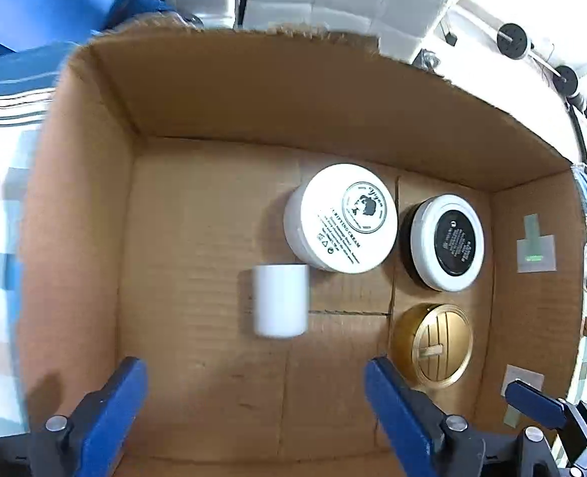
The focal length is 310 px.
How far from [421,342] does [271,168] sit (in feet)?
0.461

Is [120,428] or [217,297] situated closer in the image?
[120,428]

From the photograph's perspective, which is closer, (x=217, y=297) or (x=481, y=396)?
(x=217, y=297)

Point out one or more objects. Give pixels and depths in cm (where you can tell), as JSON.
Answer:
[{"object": "small white cylinder", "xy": [281, 301]}, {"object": "white cream jar", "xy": [345, 219]}, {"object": "open cardboard box", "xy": [303, 99]}, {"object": "gold jar", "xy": [435, 345], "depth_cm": 17.4}]

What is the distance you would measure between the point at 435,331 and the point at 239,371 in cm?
12.5

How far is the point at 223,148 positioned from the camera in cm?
17.9

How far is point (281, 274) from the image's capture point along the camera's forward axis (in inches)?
6.18

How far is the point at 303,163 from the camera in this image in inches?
7.40

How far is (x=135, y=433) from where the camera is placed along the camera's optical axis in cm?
14.5

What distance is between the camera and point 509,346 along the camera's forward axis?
0.185 m

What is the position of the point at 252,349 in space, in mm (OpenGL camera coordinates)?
(-23, -64, -168)

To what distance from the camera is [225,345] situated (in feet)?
0.541

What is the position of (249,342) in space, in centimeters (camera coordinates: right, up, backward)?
(-2.5, -5.9, -16.8)

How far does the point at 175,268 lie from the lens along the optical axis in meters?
0.164

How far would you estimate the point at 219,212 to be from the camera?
0.173m

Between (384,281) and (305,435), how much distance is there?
0.364 ft

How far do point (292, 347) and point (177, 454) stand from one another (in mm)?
104
